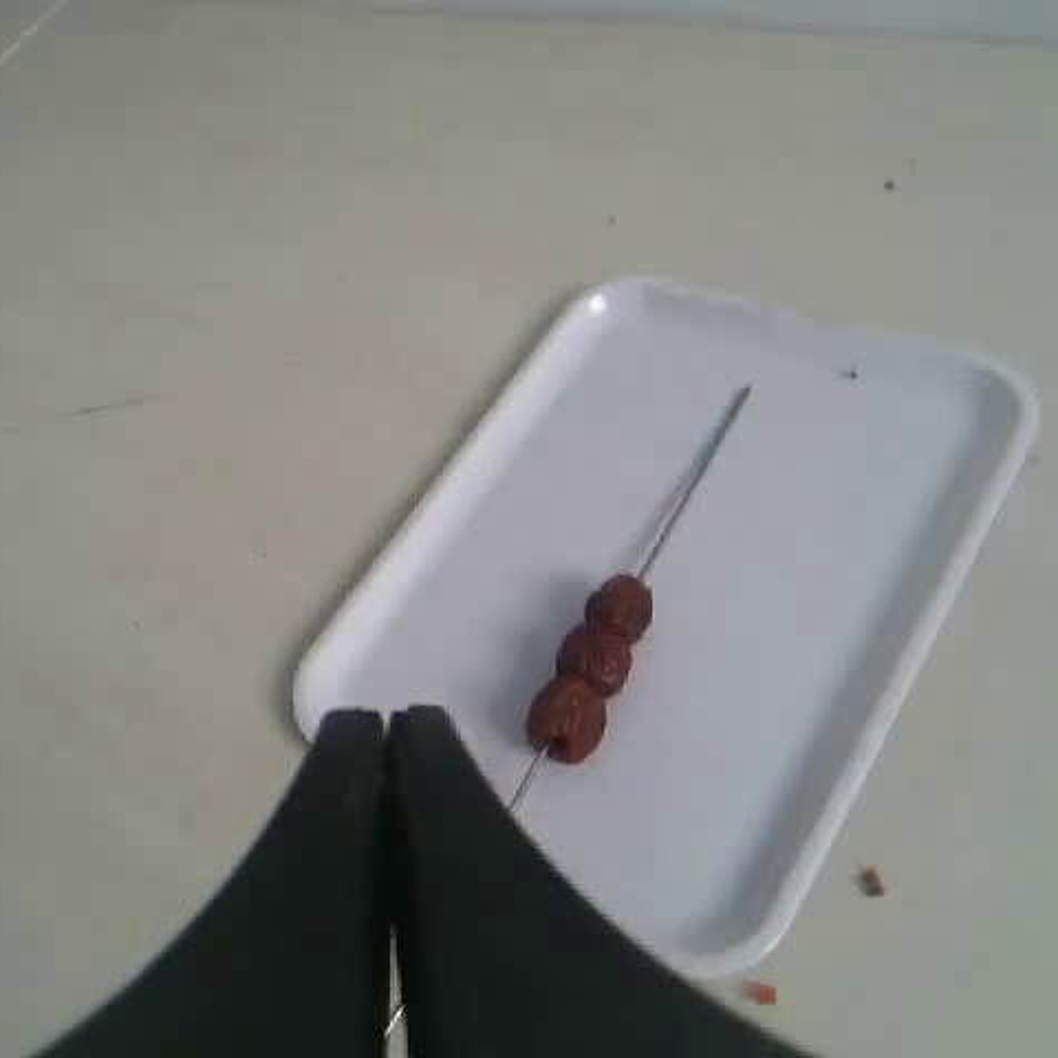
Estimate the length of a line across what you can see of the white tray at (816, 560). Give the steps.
Physical size ~ 19.1 cm
Edges: (472, 436), (897, 704)
Size in pixels = sqrt((897 - 472)**2 + (704 - 436)**2) = 502 px
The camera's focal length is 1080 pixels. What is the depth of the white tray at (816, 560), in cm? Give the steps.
Depth = focal length * physical size / size in pixels = 1080 * 19.1 / 502 = 41.1 cm
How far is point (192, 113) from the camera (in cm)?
71.2
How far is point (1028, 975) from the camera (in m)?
0.305
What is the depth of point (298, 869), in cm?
8.4
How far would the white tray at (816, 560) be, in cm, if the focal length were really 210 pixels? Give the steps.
Depth = focal length * physical size / size in pixels = 210 * 19.1 / 502 = 8.0 cm
